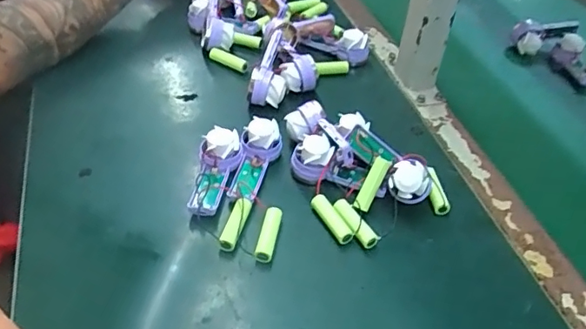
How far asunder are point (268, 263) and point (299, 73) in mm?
253

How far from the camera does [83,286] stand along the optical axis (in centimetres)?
43.2

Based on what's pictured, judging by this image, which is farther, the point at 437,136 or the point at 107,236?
the point at 437,136

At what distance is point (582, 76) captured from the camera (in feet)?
2.183

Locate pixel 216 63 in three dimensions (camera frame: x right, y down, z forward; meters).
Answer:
(-0.094, -0.124, 0.671)

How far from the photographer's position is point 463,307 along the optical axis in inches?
16.29

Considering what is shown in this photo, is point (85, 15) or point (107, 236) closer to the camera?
point (107, 236)

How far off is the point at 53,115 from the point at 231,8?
1.001 feet

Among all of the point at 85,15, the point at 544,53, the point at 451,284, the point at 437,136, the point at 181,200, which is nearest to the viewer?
the point at 451,284

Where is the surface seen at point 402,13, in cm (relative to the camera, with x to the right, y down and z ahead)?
(22.1, -30.4, 107.6)

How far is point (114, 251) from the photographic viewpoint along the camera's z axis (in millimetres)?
447

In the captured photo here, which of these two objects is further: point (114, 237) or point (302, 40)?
point (302, 40)

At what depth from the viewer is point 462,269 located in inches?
17.39

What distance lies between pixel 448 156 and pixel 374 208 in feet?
0.391

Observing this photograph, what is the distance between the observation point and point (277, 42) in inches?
24.94

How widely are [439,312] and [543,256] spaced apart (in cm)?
12.0

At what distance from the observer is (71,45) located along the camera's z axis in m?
0.661

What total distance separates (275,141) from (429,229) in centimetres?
16.8

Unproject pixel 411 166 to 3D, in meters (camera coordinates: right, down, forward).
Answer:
(0.106, 0.002, 0.475)

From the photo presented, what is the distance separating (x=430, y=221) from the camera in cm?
48.9

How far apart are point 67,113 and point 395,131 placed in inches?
13.85

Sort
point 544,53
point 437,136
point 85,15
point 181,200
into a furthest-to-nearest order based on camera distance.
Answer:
point 544,53 → point 85,15 → point 437,136 → point 181,200

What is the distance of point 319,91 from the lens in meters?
0.648
